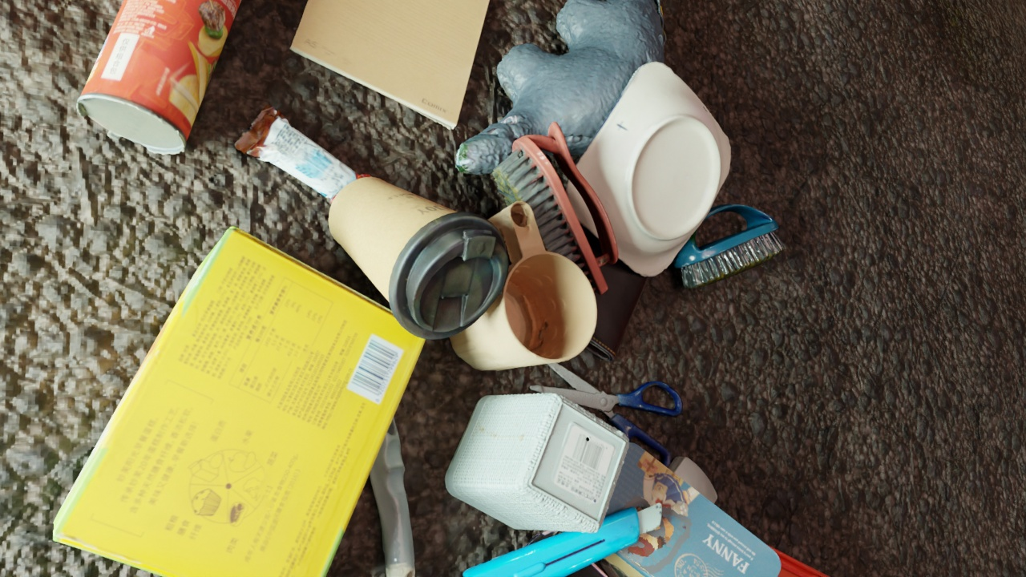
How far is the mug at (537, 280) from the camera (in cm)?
58.9
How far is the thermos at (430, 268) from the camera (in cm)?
52.9
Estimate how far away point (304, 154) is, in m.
0.554
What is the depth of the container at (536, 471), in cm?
56.9
